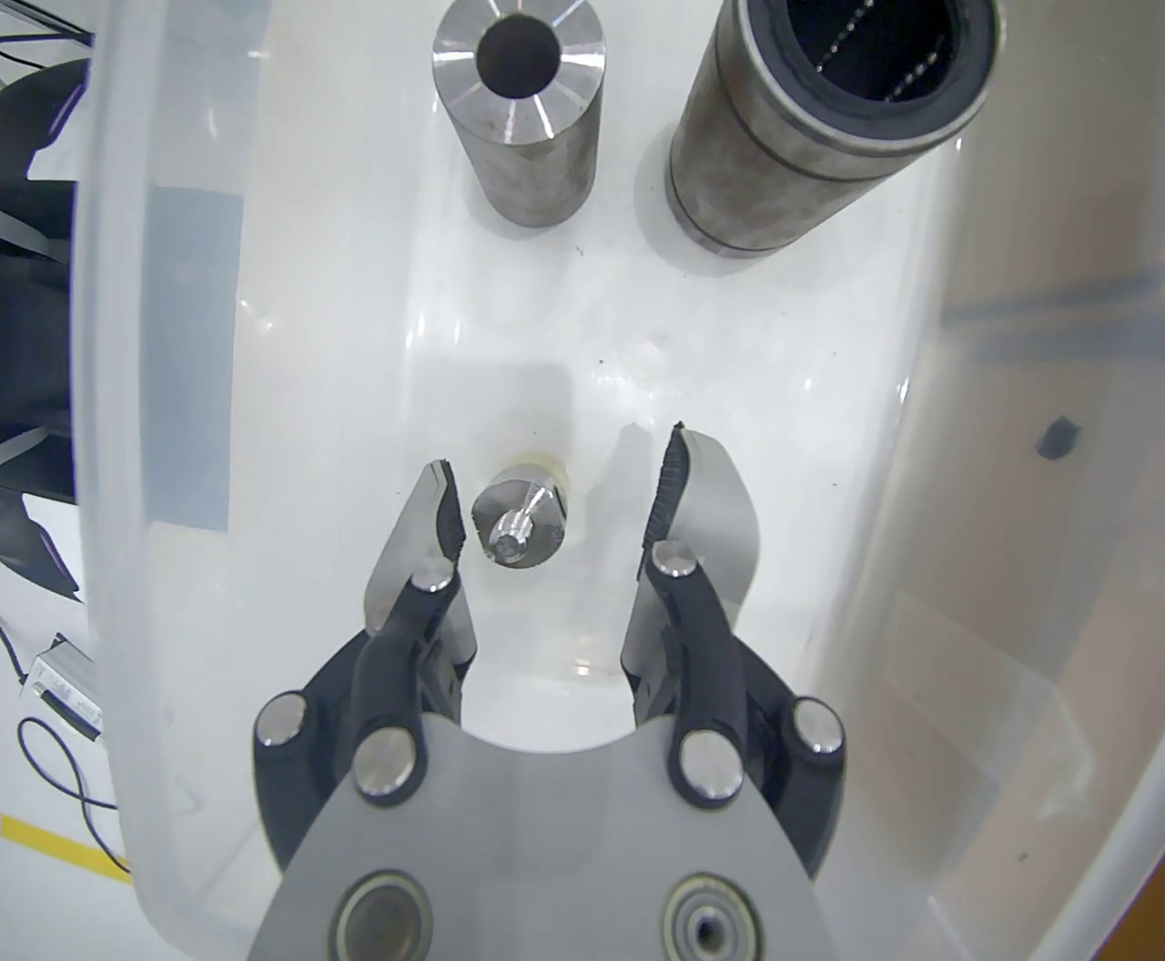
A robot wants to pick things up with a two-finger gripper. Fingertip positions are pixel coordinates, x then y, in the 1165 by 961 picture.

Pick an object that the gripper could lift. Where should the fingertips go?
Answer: [[462, 469], [599, 525]]

